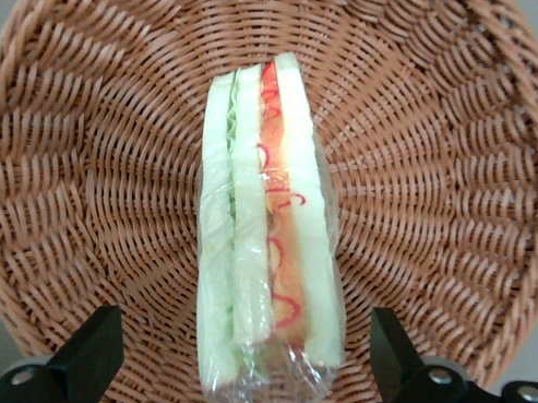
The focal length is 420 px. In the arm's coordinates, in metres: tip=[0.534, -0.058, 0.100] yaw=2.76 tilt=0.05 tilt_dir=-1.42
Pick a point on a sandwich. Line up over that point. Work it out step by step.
Sandwich: pixel (250, 238)
Where the gripper would land: (249, 313)
Offset right in the image ≈ 0.001 m
Offset up in the image ≈ 0.032 m
Image right, in the arm's axes = (cos(yaw), sin(yaw)) = (cos(2.76), sin(2.76)) = (-0.928, 0.372)
Image up, in the arm's axes = (-sin(yaw), cos(yaw)) = (-0.372, -0.928)
Move = offset right × image right + offset up × image up = 0.001 × (-0.928, 0.372) + 0.032 × (-0.372, -0.928) = (-0.013, -0.029) m
New position = tip + move = (0.534, -0.058) + (-0.013, -0.029) = (0.521, -0.087) m
Distance to move = √((-0.013)² + (-0.029)²) = 0.032 m
Lined up before moving (within 0.02 m)? 0.032 ≥ 0.02, so no
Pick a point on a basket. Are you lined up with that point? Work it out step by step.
Basket: pixel (453, 184)
Where the gripper would land: (249, 313)
Offset right in the image ≈ 0.110 m
Offset up in the image ≈ 0.038 m
Image right, in the arm's axes = (cos(yaw), sin(yaw)) = (cos(2.76), sin(2.76)) = (-0.928, 0.372)
Image up, in the arm's axes = (-sin(yaw), cos(yaw)) = (-0.372, -0.928)
Move = offset right × image right + offset up × image up = 0.110 × (-0.928, 0.372) + 0.038 × (-0.372, -0.928) = (-0.116, 0.006) m
New position = tip + move = (0.534, -0.058) + (-0.116, 0.006) = (0.418, -0.052) m
Distance to move = √((-0.116)² + 0.006²) = 0.116 m
Lined up (within 0.02 m)? 0.116 ≥ 0.02, so no
